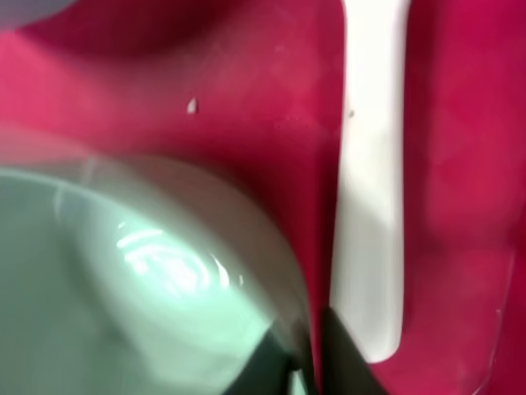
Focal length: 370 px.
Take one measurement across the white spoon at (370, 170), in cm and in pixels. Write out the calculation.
True span ~ 1.5 cm
Edge pixels: (340, 170), (401, 171)
Span in pixels = sqrt((401 - 340)**2 + (171 - 170)**2) = 61 px
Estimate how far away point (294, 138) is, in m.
0.101
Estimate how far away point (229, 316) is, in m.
0.120
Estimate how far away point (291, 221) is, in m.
0.111
